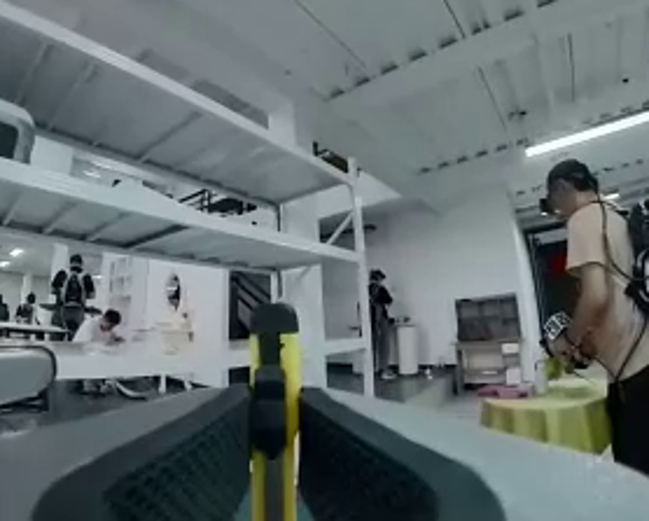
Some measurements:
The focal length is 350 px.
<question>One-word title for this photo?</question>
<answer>Workspace</answer>
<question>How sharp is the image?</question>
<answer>The image is rather soft and blurry, especially in the background.</answer>
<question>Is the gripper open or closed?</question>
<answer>Closed on a yellow and black object</answer>
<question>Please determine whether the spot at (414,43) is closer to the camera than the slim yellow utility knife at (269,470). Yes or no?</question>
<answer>no</answer>
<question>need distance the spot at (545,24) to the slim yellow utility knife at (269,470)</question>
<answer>Approximately 2.67 meters.</answer>
